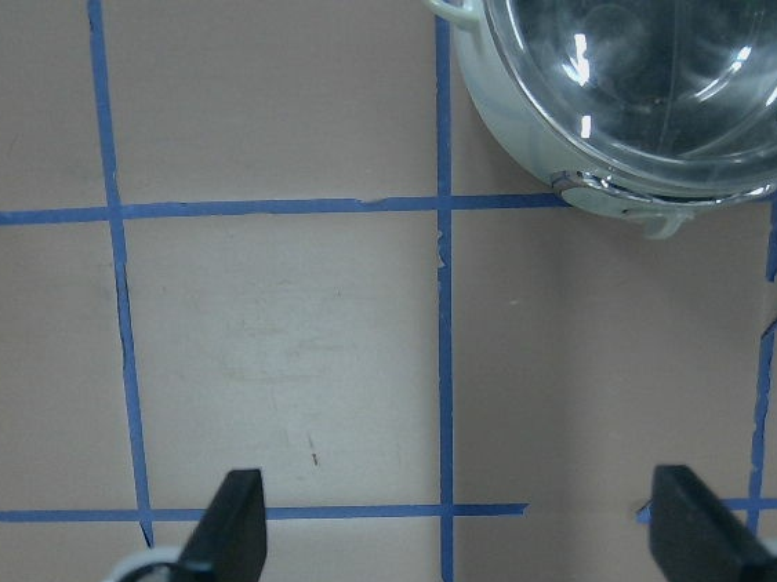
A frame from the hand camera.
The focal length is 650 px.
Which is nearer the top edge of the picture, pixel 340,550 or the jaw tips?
The jaw tips are nearer the top of the picture than pixel 340,550.
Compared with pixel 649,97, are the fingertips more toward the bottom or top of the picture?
The fingertips are nearer the bottom of the picture than pixel 649,97.
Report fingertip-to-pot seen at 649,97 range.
Distance is 0.339 m.
